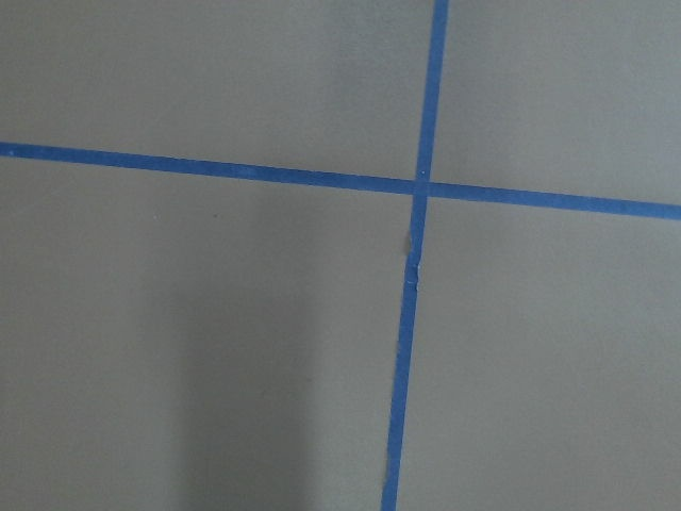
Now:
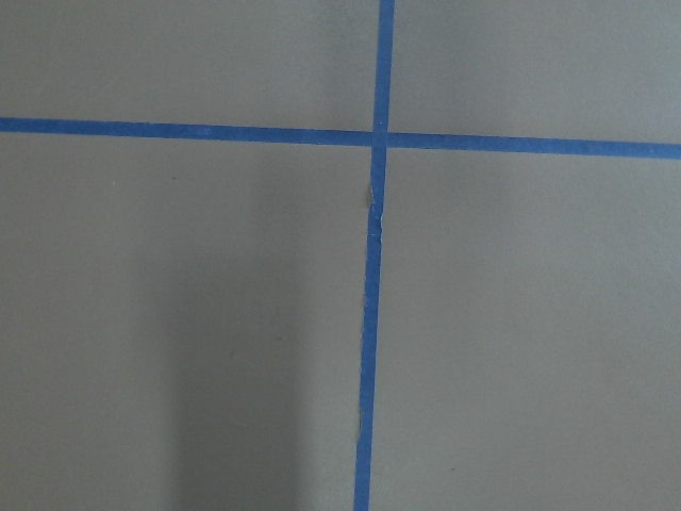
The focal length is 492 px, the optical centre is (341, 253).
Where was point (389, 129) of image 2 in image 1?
[432, 179]
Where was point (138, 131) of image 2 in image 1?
[182, 167]
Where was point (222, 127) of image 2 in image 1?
[266, 167]
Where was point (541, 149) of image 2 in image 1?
[580, 207]
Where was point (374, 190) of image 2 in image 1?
[413, 238]
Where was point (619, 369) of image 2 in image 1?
[647, 429]
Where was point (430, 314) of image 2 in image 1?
[462, 365]
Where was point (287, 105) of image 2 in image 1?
[331, 150]
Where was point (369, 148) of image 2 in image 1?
[411, 196]
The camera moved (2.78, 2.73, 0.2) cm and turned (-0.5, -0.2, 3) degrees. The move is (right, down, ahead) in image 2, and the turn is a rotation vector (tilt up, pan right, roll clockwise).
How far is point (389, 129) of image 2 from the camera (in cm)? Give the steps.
Match in image 1: (432, 179)
Lens distortion: small
With the camera's turn undone = (432, 179) rotated by (0.5, 0.2, -3) degrees = (430, 170)
Disparity in x = 430 - 389 = 41 px
Pixels from centre = 430 - 341 = 89 px
Depth = (focal length · move right - pixels from centre · move ahead) / disparity = (492 · 2.78 - 89 · 0.2) / 41 = (1367.76 - 17.8) / 41 = 1349.96 / 41 = 32.9 cm
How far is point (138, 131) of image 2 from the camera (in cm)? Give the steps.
Match in image 1: (182, 167)
Lens distortion: small
With the camera's turn undone = (182, 167) rotated by (0.5, 0.2, -3) degrees = (179, 171)
Disparity in x = 179 - 138 = 41 px
Pixels from centre = 179 - 341 = -162 px
Depth = (focal length · move right - pixels from centre · move ahead) / disparity = (492 · 2.78 - (-162) · 0.2) / 41 = (1367.76 - (-32.4)) / 41 = 1400.16 / 41 = 34.2 cm
